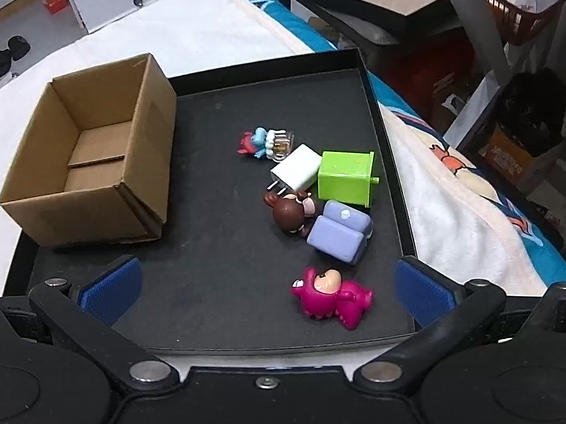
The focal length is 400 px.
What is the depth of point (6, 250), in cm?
40.3
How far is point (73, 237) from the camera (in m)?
0.342
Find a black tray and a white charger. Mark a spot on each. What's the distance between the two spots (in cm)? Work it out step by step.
Black tray: pixel (224, 289), depth ≈ 33.5 cm
White charger: pixel (298, 168), depth ≈ 37.9 cm
Difference across the image ≈ 12.7 cm
Depth difference = 37.9 - 33.5 = 4.4 cm
Distance = sqrt(difference across the image^2 + depth difference^2) = sqrt(12.7^2 + 4.4^2) = 13.4 cm
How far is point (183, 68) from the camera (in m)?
0.556
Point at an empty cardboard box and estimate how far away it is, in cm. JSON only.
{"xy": [97, 157], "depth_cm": 45.1}
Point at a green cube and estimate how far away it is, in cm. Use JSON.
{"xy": [346, 178], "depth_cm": 33.3}
